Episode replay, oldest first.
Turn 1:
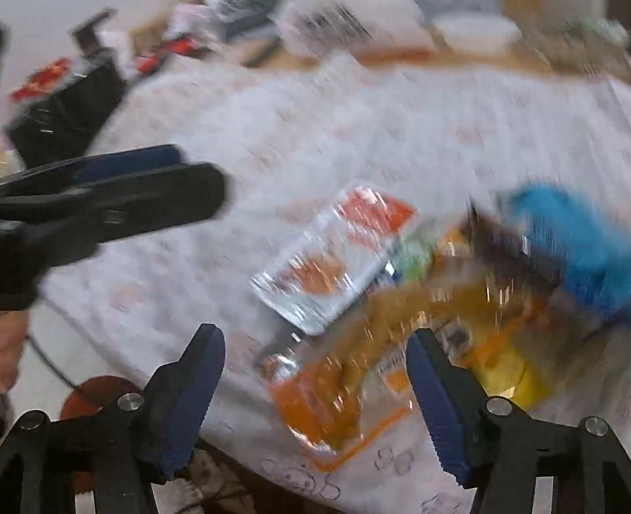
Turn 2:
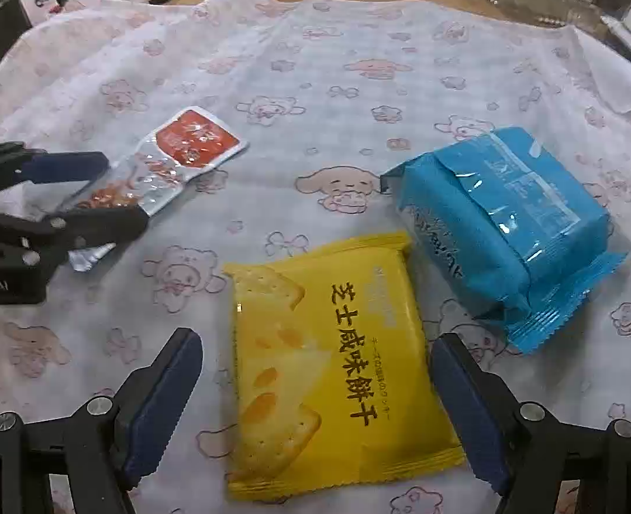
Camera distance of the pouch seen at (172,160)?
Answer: 20.1 centimeters
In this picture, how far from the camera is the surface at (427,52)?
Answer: 25.8 centimeters
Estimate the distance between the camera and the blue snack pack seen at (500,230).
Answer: 11.3 centimeters
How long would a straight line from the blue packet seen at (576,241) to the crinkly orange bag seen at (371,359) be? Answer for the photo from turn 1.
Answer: 13.0 centimeters
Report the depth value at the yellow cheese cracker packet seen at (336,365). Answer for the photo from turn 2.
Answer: 11.9 centimeters
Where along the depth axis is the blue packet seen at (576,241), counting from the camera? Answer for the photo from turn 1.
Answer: 15.7 centimeters
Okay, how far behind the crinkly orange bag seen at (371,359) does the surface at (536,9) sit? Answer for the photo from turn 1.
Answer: 51.4 centimeters
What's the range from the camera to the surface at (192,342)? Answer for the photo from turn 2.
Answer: 10.1 centimeters
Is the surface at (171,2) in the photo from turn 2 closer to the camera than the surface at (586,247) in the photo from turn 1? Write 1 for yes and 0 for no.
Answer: 0
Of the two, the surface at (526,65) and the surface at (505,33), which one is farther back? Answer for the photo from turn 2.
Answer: the surface at (505,33)
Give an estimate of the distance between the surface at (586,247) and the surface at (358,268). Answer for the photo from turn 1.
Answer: 14.8 centimeters
